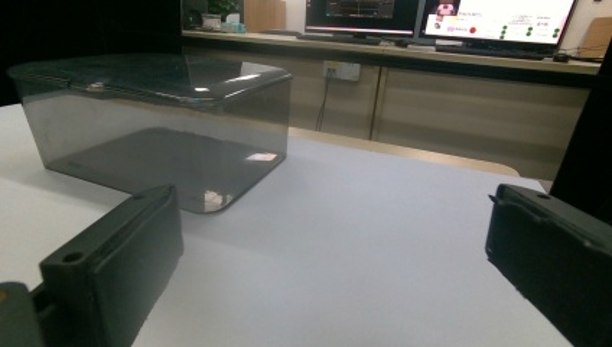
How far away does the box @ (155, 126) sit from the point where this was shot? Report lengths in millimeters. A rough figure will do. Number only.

247

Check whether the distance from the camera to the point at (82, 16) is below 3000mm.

Yes

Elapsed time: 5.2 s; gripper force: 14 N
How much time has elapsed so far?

So far, 5.2 s have elapsed.

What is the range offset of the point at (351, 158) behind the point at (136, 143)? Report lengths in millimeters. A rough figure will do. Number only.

139

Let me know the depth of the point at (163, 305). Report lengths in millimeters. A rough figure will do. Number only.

186

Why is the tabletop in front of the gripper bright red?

It isn't red; it's white.

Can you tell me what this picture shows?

Two dark gripper fingers reach over a white tabletop with a see-through container on the left, and computer screens stand on a desk in the background.

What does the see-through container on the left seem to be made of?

Clear, dark-tinted plastic

